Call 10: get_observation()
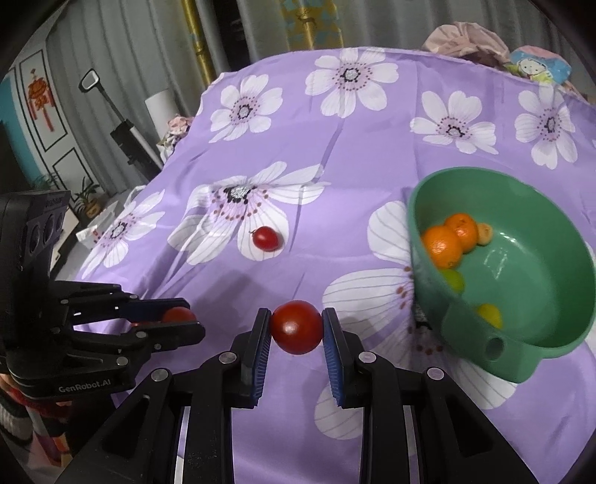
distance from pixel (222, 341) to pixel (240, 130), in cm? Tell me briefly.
Somewhere around 60.2 centimeters.
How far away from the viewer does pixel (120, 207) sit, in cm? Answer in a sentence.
The camera is 80.0 centimeters from pixel (120, 207).
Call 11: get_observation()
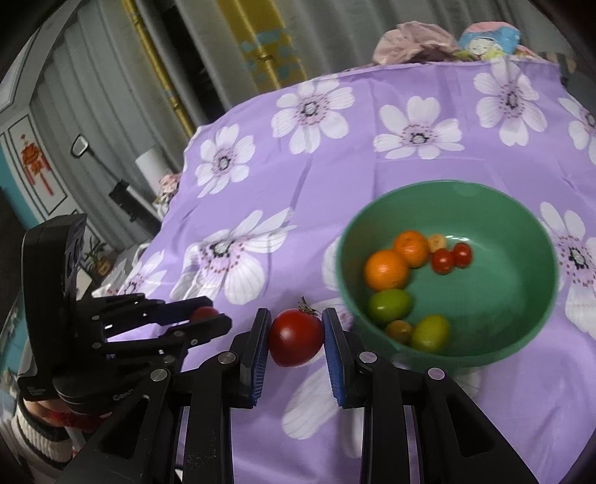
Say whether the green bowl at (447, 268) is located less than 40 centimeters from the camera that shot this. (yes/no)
Yes.
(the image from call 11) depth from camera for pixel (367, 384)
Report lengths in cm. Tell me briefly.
Roughly 6.9 centimeters from the viewpoint.
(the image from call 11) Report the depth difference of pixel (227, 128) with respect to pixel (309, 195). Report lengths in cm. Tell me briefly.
Around 20.4 centimeters deeper.
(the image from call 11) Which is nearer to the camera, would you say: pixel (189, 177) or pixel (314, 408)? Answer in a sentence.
That's pixel (314, 408).
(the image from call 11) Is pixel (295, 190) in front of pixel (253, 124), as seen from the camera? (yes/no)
Yes.
